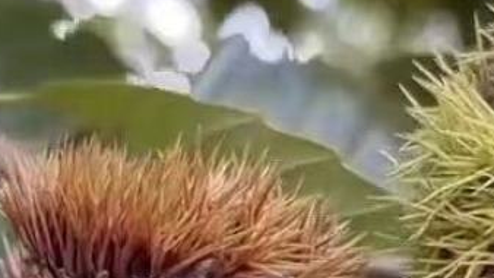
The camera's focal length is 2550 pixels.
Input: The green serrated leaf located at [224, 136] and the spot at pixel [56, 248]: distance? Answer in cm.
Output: roughly 5.6 cm
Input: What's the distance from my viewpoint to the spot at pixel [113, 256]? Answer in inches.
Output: roughly 11.9 in
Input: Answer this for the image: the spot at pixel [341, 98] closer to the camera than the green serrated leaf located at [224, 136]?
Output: no
